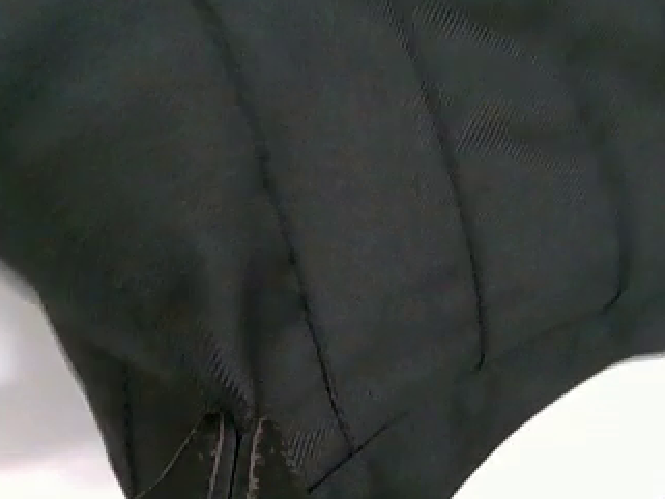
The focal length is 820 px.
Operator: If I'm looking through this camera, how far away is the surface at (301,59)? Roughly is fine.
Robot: 22 cm
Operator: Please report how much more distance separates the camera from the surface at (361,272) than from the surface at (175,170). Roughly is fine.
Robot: 4 cm
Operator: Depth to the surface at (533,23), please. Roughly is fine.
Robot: 26 cm
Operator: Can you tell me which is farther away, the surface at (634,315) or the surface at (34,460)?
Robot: the surface at (634,315)
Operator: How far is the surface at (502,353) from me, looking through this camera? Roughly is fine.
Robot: 29 cm
